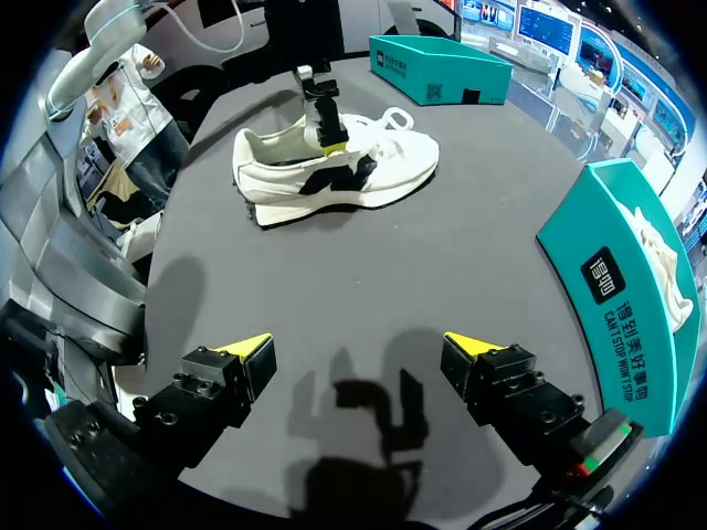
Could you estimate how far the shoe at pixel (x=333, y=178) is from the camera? The z-distance from the camera to the shoe at pixel (x=333, y=178) is 271 millimetres.
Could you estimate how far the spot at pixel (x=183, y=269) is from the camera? The z-distance from the camera to the spot at pixel (x=183, y=269) is 288 millimetres.
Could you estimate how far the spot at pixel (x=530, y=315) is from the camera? The z-distance from the camera to the spot at pixel (x=530, y=315) is 217 millimetres.
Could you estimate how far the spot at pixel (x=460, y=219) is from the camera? The z-distance from the camera to the spot at pixel (x=460, y=219) is 293 millimetres.
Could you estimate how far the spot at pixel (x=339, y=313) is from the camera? The z-distance from the camera to the spot at pixel (x=339, y=313) is 244 millimetres.
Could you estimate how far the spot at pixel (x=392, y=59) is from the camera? The z-distance from the camera to the spot at pixel (x=392, y=59) is 468 millimetres.
